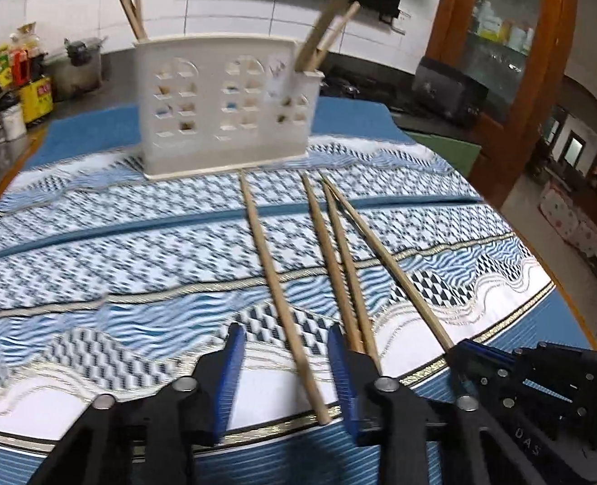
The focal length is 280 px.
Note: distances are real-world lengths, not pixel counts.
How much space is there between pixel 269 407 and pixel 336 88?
3.179ft

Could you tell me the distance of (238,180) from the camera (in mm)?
272

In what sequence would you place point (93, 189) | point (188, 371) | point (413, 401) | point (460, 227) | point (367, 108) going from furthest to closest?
point (367, 108) → point (460, 227) → point (93, 189) → point (188, 371) → point (413, 401)

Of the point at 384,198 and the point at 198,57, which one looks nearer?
the point at 198,57

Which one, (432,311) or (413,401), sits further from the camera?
(432,311)

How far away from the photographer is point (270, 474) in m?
0.103

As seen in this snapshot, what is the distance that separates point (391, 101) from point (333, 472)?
1.095 metres

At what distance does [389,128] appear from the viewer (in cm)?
49.7

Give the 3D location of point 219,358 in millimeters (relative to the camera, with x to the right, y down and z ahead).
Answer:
(-28, 40, 89)

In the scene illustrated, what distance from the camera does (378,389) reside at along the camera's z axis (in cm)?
7.4

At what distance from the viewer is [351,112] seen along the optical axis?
1.616ft

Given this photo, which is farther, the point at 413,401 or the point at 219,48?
the point at 219,48

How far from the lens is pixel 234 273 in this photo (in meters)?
0.192

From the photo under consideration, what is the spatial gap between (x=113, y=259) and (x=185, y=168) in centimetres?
12.6

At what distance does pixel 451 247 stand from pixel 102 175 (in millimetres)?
388

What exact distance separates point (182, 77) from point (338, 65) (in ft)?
3.610

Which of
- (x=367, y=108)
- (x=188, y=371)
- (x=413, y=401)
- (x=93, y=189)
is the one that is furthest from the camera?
(x=367, y=108)

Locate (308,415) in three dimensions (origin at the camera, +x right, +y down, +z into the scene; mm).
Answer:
(7, 93, 131)

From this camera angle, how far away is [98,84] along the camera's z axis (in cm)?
63.1

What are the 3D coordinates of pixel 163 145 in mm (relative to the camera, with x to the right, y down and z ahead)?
(-129, -96, 237)

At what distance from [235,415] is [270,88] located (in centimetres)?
27.0

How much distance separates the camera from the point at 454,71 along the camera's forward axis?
0.829 meters

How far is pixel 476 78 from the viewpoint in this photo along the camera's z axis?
0.995m
